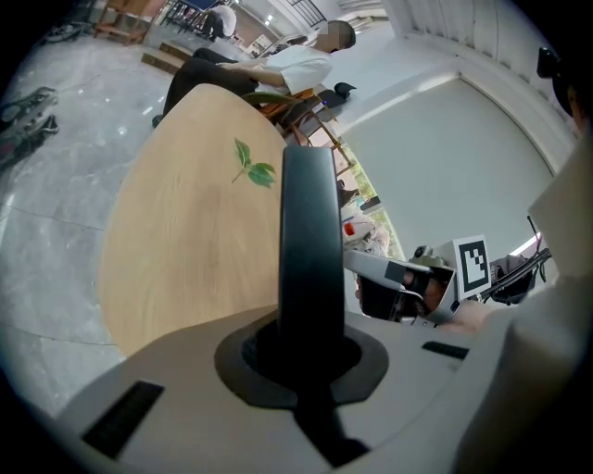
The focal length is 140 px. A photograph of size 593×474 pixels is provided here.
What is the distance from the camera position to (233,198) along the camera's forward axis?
0.281 m

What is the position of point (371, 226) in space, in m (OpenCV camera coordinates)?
(0.507, -0.063, 0.887)

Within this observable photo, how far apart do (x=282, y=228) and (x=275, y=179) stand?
42.4 cm

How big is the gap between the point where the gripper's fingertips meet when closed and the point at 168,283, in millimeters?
173

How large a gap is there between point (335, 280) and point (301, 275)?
0.017 metres

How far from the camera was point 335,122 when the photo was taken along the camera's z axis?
47.51 inches

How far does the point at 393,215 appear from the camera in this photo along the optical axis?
1.004 metres

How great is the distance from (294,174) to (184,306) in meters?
0.202

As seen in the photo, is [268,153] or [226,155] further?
[268,153]

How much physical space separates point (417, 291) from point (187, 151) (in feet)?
1.453

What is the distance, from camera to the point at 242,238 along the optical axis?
0.263m

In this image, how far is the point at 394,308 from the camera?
0.468ft

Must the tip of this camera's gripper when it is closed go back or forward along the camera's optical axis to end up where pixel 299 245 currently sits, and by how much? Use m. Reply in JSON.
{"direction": "back", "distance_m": 0.041}

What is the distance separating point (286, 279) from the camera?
0.066 meters

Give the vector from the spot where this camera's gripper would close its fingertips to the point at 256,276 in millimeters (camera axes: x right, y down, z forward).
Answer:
(-84, 24, 144)

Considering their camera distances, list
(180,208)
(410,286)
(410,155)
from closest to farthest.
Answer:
(410,286) < (180,208) < (410,155)

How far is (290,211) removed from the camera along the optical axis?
0.236ft

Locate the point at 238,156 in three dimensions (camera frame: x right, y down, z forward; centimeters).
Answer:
(-15.7, -21.5, 33.9)

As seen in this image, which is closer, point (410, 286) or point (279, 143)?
point (410, 286)

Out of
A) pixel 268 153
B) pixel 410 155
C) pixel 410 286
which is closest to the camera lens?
pixel 410 286

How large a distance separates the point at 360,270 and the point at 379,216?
1.195 metres

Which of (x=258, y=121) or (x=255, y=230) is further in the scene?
(x=258, y=121)

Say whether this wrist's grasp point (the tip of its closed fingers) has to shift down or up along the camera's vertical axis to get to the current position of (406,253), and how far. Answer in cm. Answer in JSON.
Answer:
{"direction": "down", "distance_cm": 8.2}

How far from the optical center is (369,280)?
0.156 meters

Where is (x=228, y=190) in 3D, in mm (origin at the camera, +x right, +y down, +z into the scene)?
(-145, -97, 276)

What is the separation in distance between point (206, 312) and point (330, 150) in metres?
0.233

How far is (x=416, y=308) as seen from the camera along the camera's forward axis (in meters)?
0.129
